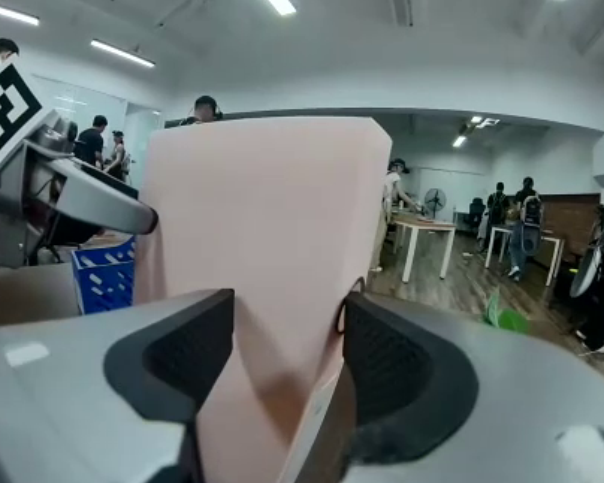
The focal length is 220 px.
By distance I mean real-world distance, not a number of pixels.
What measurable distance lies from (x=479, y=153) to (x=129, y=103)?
8.764m

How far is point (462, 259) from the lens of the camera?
3814mm

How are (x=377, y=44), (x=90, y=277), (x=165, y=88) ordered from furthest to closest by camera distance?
(x=165, y=88), (x=377, y=44), (x=90, y=277)

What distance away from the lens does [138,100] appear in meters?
3.698

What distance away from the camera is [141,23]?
2.299 m

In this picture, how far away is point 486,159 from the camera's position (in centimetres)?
466.9

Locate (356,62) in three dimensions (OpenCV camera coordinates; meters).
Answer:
(0.784, -2.354, 2.369)

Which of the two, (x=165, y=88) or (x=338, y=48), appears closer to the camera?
(x=338, y=48)

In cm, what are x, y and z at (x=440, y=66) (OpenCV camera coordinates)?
(174.2, -199.3, 195.6)

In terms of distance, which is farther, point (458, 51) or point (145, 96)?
point (145, 96)

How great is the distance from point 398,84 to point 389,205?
1535mm

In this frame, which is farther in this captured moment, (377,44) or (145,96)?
(145,96)

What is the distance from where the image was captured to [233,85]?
3325mm

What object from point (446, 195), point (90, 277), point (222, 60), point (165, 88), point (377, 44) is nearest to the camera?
point (90, 277)

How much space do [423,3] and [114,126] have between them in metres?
6.018

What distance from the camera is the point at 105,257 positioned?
13.45 inches

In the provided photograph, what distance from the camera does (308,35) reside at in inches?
98.44

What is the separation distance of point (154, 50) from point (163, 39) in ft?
2.093

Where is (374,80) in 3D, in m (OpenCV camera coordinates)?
(0.980, -2.018, 2.345)

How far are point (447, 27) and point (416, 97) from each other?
1.122 metres

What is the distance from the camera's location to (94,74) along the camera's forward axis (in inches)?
105.09

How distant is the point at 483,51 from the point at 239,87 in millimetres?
3793

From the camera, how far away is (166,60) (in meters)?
3.618
